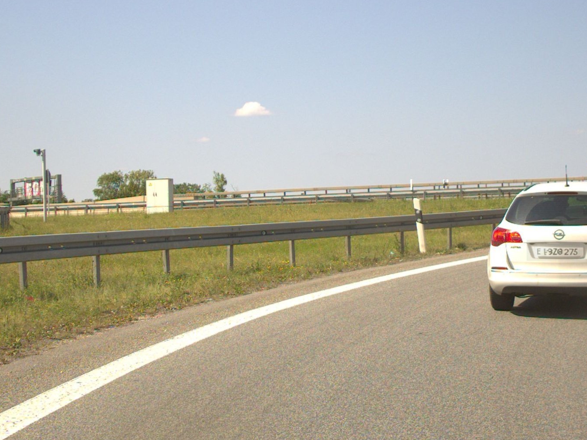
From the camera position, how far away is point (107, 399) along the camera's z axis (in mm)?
10466

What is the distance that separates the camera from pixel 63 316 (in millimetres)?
15889

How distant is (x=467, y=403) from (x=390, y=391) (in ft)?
2.40

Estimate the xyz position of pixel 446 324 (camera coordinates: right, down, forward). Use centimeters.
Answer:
(164, 111, 1603)

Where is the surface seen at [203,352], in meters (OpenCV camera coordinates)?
(-0.81, 1.18, 13.35)

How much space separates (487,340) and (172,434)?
20.7 feet

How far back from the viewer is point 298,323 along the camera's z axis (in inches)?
620

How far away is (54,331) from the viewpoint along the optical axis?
48.6ft

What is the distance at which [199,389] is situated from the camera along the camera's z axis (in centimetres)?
1105

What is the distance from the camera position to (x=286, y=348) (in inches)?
543

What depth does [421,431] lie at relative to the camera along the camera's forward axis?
9.40 metres

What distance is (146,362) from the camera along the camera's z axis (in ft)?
41.2

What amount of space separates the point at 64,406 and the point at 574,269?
7087 mm

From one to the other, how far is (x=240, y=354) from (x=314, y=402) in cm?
259

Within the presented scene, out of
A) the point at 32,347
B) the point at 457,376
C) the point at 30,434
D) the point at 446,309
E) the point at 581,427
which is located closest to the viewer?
the point at 30,434

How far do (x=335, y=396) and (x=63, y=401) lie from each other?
1945 mm

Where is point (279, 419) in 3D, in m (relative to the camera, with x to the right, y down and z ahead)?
(-0.09, 1.30, 9.77)

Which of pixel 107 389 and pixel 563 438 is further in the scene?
pixel 107 389

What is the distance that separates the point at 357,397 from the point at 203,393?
1.13 m

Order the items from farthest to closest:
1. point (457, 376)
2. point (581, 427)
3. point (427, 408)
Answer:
point (457, 376)
point (427, 408)
point (581, 427)

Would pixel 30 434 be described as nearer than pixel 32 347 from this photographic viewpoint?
Yes

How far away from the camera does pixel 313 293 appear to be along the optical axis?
1961 cm

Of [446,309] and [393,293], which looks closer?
[446,309]
